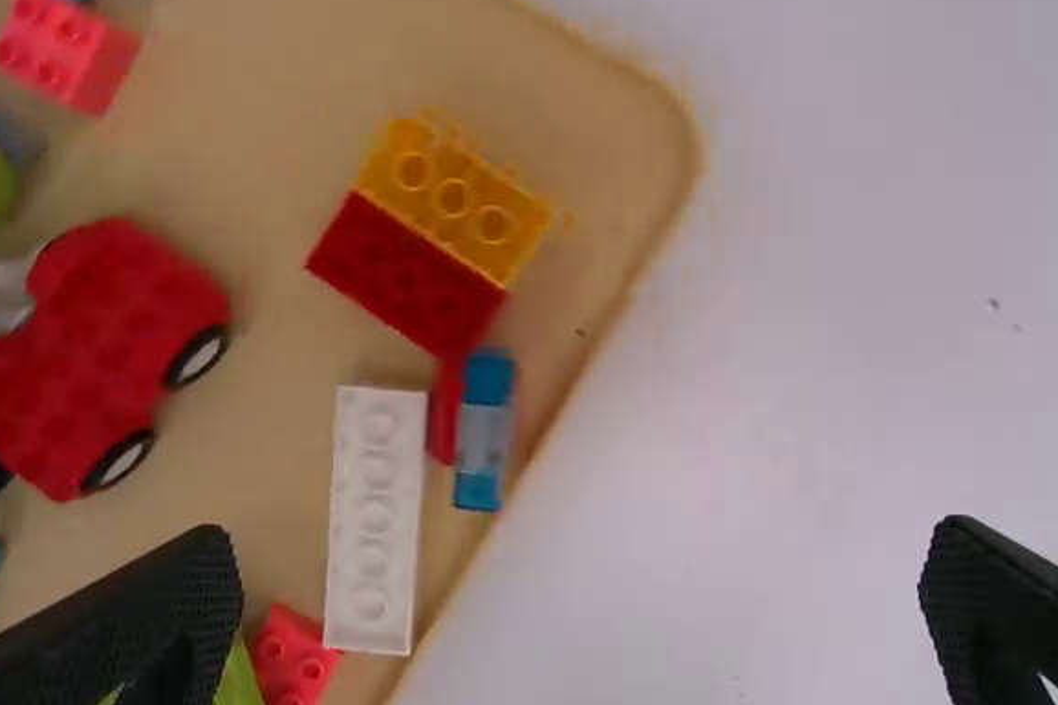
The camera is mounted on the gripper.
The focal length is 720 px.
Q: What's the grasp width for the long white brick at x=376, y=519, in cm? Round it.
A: About 3 cm
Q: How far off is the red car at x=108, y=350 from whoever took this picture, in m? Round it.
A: About 0.25 m
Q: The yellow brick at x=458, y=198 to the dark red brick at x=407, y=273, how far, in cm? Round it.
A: About 3 cm
